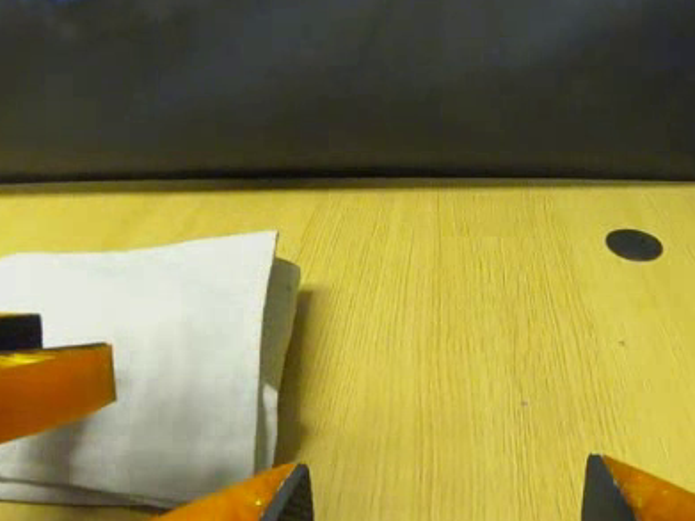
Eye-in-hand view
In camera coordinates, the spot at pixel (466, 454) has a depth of 13 inches.
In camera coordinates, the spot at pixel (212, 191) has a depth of 26 inches.
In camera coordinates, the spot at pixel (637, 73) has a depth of 19 inches.
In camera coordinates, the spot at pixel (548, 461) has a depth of 12 inches.
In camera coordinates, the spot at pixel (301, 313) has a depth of 18 inches.
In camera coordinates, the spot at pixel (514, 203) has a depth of 22 inches.
